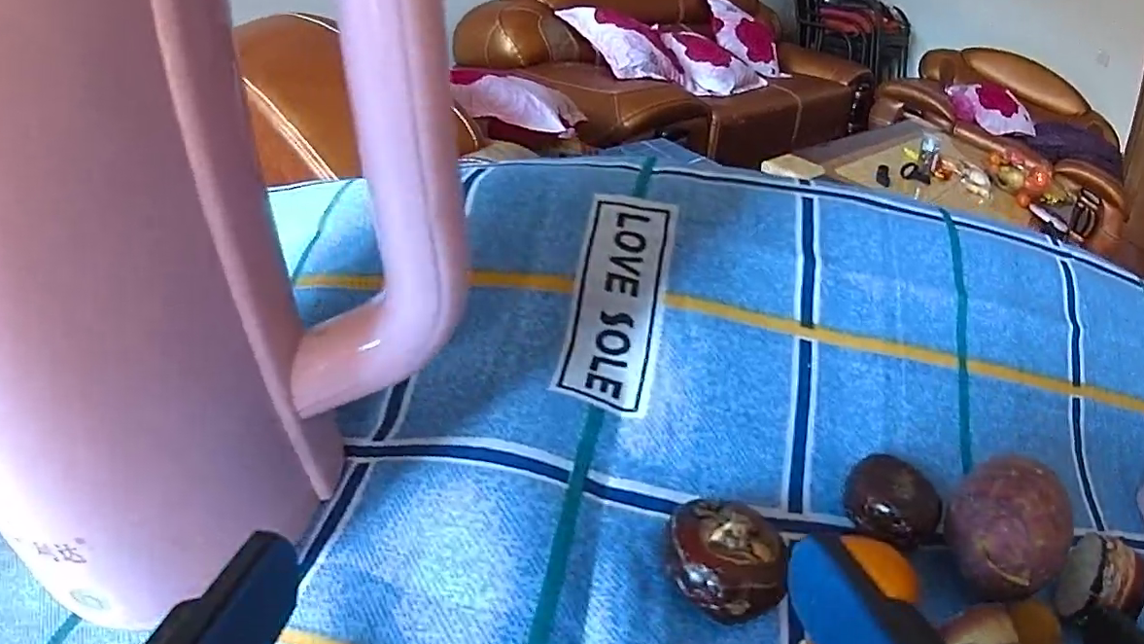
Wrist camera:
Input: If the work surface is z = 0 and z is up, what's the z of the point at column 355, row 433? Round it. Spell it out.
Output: zero inches
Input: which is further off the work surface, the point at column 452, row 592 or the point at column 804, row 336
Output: the point at column 804, row 336
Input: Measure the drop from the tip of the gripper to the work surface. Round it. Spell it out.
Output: two inches
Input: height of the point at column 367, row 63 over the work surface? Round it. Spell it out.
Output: five inches
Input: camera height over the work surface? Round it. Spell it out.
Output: six inches
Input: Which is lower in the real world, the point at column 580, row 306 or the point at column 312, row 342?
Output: the point at column 580, row 306
